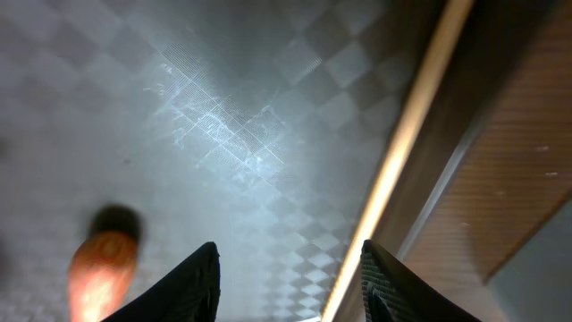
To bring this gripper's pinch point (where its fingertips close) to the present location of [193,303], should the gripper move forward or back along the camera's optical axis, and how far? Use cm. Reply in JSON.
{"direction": "back", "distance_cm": 2.4}

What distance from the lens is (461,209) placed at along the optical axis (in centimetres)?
15.1

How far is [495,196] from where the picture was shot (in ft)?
0.48

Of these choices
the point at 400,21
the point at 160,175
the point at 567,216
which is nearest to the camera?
the point at 400,21

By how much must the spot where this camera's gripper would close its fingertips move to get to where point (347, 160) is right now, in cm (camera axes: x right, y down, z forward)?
(2.8, -3.5, 3.1)

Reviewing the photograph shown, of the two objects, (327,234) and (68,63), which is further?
(327,234)

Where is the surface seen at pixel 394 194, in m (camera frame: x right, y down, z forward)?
(0.053, 0.017, 0.139)

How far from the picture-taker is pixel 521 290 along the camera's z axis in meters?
0.17

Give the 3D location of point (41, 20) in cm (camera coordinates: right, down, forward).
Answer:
(-7.3, -4.2, 8.7)

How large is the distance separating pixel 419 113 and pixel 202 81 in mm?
82

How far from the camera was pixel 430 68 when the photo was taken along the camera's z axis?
0.10 meters

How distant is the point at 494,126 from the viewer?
119 mm

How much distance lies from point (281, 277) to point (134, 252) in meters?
0.09

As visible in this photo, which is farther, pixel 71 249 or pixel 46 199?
pixel 71 249

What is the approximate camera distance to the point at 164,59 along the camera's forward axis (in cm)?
9.6

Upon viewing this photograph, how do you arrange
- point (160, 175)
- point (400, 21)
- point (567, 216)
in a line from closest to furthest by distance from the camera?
point (400, 21)
point (160, 175)
point (567, 216)

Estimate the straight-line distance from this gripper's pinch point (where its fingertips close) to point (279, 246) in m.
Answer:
0.07

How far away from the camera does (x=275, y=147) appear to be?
120mm

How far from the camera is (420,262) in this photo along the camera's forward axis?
0.593ft

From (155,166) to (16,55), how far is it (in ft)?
0.19

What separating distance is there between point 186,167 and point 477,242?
0.17 m

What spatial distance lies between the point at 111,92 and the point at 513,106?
152 mm

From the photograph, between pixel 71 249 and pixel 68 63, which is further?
pixel 71 249

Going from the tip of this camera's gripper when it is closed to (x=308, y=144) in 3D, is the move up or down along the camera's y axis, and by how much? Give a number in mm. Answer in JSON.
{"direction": "up", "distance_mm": 41}

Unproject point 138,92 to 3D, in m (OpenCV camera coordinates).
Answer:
(-0.052, -0.024, 0.103)

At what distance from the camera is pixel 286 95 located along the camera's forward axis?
0.10m

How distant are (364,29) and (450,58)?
0.03 m
